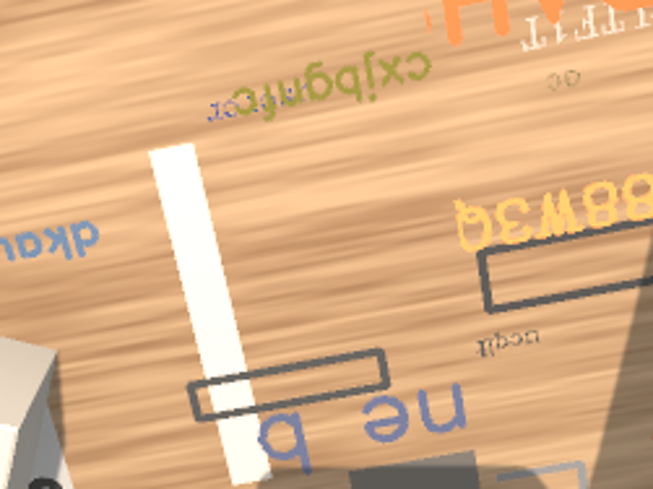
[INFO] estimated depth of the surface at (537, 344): 316mm
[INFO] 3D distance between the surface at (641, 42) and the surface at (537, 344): 82mm
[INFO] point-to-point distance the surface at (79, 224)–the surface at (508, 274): 113mm
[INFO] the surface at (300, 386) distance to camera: 318mm
